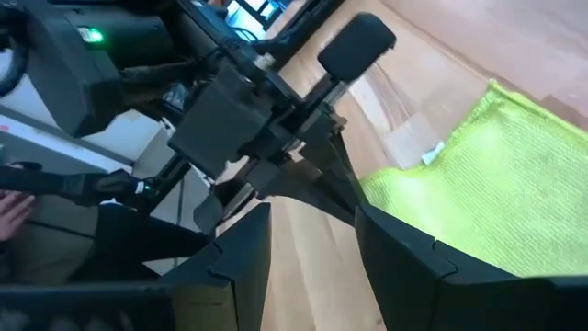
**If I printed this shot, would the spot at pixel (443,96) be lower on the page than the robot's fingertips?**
No.

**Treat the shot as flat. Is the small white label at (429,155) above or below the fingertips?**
The small white label at (429,155) appears above the fingertips in the shot.

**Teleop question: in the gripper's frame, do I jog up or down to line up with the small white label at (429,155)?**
It's down.

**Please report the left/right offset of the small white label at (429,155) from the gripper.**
It comes to 10.4 cm right.

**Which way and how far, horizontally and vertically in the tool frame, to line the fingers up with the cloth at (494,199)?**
You'd move 12.7 cm right and 3.6 cm down.

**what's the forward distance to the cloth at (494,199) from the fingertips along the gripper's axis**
It's 8.5 cm.

